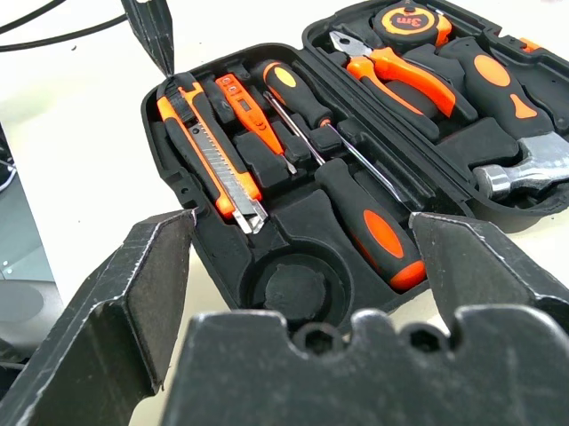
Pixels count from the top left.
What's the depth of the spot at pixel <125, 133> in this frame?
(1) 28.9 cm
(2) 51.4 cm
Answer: 1
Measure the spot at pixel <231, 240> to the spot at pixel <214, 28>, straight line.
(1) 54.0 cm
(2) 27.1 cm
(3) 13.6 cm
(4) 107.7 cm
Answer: 2
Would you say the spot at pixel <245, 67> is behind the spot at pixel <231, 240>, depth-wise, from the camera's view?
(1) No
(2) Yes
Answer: 2
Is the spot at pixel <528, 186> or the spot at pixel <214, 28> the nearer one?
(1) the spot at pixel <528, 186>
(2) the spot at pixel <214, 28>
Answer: 1
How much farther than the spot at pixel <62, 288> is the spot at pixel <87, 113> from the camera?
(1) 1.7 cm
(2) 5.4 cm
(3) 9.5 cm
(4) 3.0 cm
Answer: 3
